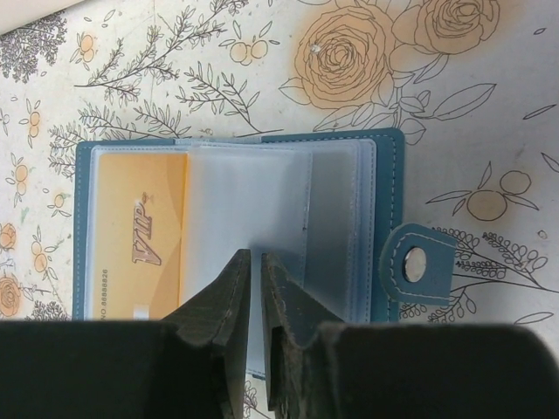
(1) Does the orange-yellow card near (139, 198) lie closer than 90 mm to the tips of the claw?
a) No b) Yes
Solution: b)
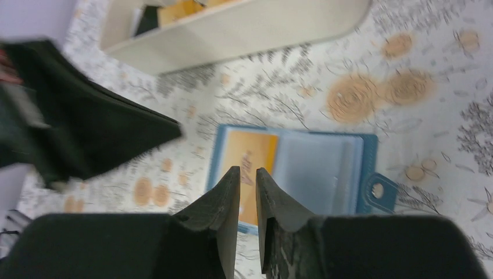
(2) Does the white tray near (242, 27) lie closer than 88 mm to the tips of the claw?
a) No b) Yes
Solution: a)
